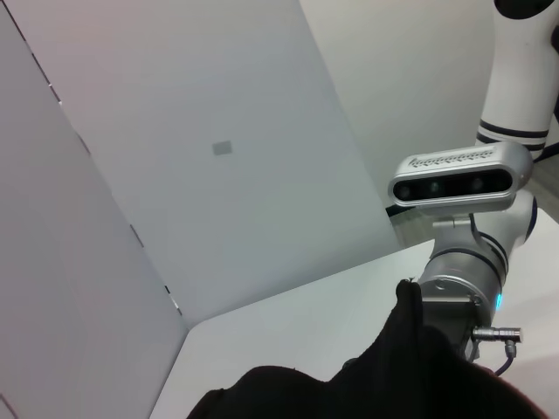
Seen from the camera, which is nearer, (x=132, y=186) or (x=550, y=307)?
(x=550, y=307)

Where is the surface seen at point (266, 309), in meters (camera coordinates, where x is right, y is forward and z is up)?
(-0.011, 0.878, -0.161)

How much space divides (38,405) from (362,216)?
1.793 ft

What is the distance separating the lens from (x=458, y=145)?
6.802 feet

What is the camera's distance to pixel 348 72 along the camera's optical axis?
1.978 m

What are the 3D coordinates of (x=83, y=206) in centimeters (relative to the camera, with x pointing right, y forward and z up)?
(-28.5, 80.2, 0.9)

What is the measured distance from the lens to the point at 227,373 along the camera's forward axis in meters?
0.755

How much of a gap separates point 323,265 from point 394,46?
1272mm

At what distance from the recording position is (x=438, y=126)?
2.045m

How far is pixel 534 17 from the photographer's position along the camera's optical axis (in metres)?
0.439

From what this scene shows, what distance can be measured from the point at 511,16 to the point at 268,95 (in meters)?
0.434

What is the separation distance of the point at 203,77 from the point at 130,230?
290 mm

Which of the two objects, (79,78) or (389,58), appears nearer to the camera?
(79,78)

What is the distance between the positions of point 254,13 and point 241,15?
0.064 feet

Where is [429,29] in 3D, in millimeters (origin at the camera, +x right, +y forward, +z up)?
(552, 1906, 651)

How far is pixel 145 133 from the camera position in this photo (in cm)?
85.8

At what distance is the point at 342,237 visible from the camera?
903mm

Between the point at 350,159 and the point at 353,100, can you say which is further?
the point at 353,100

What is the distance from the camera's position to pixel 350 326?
711 mm

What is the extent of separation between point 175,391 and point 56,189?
13.20 inches

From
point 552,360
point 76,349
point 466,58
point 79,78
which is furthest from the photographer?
point 466,58

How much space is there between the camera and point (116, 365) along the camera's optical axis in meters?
0.744

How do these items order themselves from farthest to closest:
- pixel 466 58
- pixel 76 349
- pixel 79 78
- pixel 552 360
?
1. pixel 466 58
2. pixel 79 78
3. pixel 76 349
4. pixel 552 360
